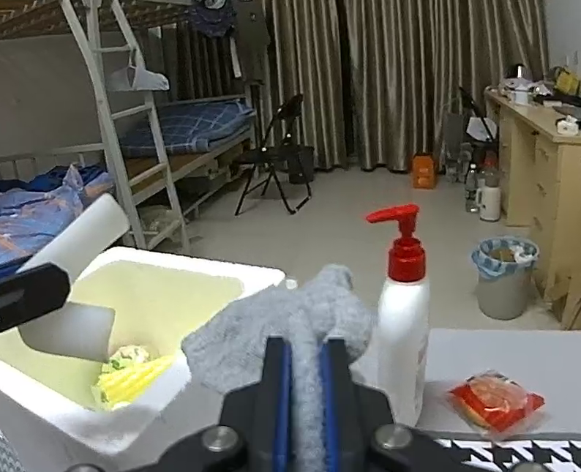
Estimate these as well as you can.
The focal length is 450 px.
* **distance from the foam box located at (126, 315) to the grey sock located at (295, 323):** 0.3 meters
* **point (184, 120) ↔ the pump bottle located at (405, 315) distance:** 3.4 meters
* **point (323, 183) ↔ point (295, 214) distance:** 0.7 meters
